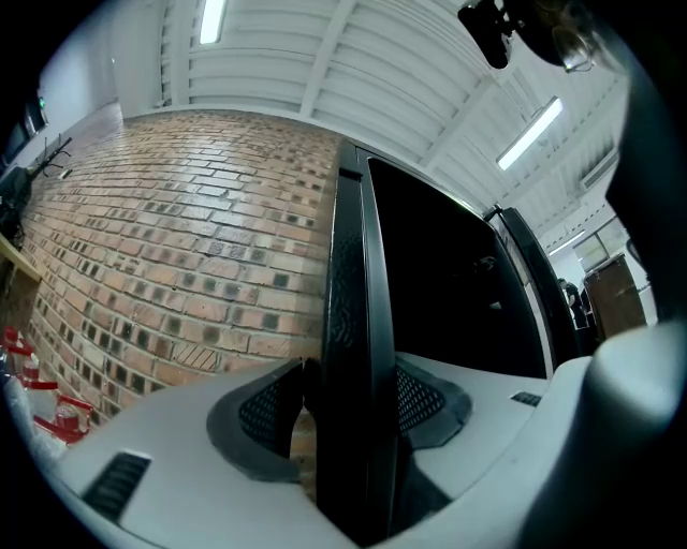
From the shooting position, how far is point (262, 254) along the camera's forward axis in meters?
0.45

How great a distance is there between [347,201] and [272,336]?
37.4 centimetres

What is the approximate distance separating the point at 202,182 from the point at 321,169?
1.856ft

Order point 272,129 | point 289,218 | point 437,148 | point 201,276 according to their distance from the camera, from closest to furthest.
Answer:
point 201,276, point 289,218, point 272,129, point 437,148

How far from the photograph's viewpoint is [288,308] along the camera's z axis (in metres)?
0.41

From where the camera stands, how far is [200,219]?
0.42 meters

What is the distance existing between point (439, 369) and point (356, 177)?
6.05 inches

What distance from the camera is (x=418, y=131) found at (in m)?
1.39

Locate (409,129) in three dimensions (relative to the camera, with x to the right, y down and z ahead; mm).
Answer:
(727, -1579, 1377)

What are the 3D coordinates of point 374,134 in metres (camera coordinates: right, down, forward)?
(0.335, -1.522, 1.466)

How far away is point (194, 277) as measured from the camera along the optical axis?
348mm

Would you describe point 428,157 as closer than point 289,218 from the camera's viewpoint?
No

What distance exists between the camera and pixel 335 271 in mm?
94

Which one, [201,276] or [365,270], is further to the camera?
[201,276]

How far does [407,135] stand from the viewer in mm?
1443

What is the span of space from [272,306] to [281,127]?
127.6 cm

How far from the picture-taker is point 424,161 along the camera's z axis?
5.362ft

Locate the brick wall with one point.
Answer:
(184,268)
